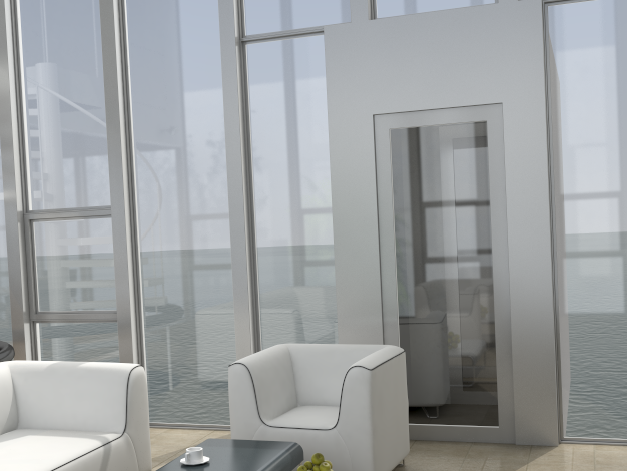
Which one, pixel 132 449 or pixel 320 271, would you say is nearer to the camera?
pixel 132 449

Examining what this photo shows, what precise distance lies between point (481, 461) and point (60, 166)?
12.0 ft

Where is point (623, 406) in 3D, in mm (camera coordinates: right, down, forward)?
(1866, 1033, 5478)

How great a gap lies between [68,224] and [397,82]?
2658 mm

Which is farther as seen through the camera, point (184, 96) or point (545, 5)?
point (184, 96)

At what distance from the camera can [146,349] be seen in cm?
639

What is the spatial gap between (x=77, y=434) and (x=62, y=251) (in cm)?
230

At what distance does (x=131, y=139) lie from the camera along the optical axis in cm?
637

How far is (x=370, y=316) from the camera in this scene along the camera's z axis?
579cm

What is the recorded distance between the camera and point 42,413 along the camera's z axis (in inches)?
189

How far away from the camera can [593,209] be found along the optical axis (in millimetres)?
5496

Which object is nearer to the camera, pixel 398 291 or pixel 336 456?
pixel 336 456

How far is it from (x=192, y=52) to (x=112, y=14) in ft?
2.12

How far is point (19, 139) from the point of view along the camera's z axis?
661 cm

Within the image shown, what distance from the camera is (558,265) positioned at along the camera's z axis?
5.56 meters

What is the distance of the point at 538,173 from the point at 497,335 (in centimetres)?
102

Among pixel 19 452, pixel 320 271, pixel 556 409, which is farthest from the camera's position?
pixel 320 271

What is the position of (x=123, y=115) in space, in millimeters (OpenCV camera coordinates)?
(-1364, -860, 6329)

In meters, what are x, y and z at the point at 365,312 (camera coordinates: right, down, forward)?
(0.33, 0.50, 5.80)

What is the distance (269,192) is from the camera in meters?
6.08

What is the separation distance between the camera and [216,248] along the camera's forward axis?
6.21 metres

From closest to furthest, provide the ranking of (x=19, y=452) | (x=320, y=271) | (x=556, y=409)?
1. (x=19, y=452)
2. (x=556, y=409)
3. (x=320, y=271)

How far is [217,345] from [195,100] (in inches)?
68.0
